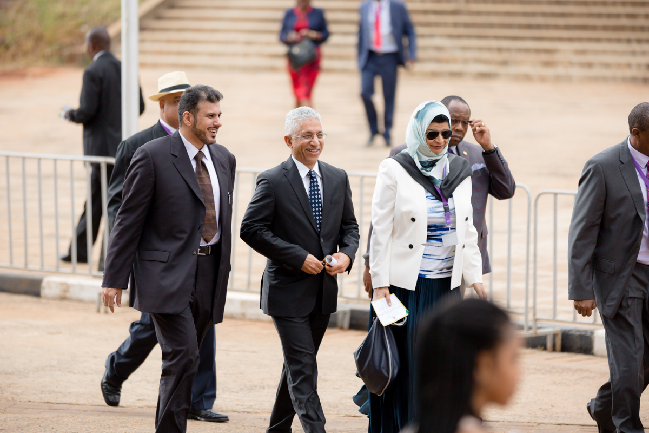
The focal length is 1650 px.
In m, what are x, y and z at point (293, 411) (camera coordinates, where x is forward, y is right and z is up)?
(9.00, -0.17, -1.07)

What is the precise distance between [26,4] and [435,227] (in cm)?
4239

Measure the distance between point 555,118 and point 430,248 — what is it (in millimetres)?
22638

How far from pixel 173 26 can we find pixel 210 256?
3511 cm

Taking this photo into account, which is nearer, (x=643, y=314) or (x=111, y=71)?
(x=643, y=314)

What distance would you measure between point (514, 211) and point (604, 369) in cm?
805

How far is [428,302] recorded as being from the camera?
27.4 feet

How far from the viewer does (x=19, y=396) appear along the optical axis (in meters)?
10.5

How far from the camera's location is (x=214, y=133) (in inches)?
340

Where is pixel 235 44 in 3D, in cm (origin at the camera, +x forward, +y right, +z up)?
(4194, -227, 438)

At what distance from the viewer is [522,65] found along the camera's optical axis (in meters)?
39.8

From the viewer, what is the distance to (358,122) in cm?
3014

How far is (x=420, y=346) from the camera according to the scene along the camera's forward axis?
14.3 feet

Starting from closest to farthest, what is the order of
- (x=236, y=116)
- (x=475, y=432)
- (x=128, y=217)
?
(x=475, y=432), (x=128, y=217), (x=236, y=116)

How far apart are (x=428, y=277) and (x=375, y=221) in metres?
0.39

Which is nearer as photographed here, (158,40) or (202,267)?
(202,267)

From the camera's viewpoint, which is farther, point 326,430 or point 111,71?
point 111,71

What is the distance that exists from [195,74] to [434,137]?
30.7m

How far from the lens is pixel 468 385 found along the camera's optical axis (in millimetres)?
4191

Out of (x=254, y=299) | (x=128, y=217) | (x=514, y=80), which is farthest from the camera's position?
(x=514, y=80)

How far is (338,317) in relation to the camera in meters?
14.3

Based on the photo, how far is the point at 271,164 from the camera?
952 inches

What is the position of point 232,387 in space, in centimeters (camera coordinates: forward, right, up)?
(1121, -63, -117)
